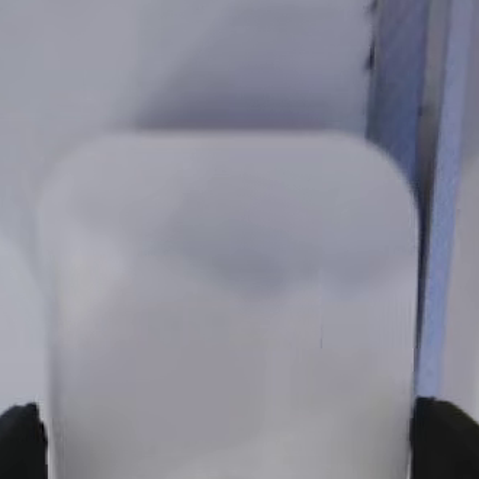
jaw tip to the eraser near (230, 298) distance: 2.6 cm.
